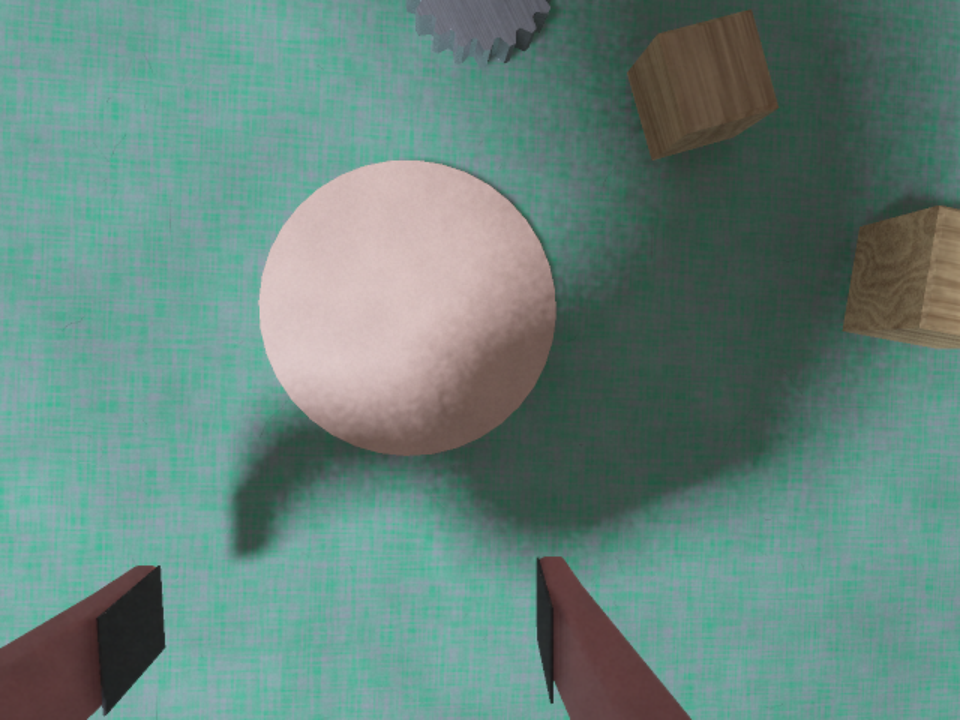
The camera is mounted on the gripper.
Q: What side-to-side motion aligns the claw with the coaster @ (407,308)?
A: 0.4 in right
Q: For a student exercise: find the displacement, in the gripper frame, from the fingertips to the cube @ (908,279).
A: 6.7 in right, 3.3 in up, 1.6 in forward
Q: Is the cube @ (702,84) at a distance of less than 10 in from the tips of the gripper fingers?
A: yes
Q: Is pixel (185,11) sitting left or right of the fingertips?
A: left
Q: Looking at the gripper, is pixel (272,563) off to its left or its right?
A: left
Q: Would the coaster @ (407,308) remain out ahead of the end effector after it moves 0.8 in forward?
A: yes
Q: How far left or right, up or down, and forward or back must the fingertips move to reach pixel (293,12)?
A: 1.0 in left, 6.7 in up, 2.3 in forward
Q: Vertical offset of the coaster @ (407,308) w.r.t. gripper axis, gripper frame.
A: 3.0 in up
